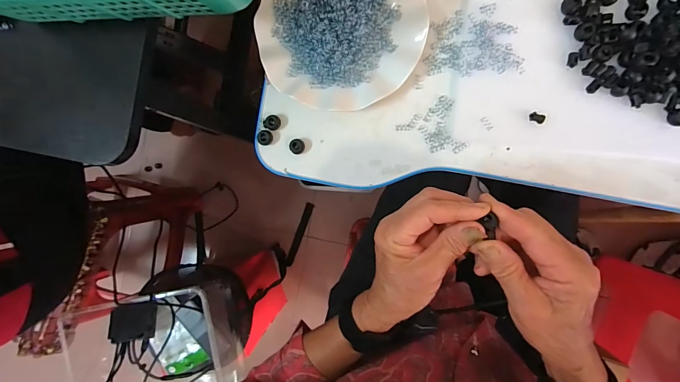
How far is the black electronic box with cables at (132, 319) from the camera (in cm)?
70.7
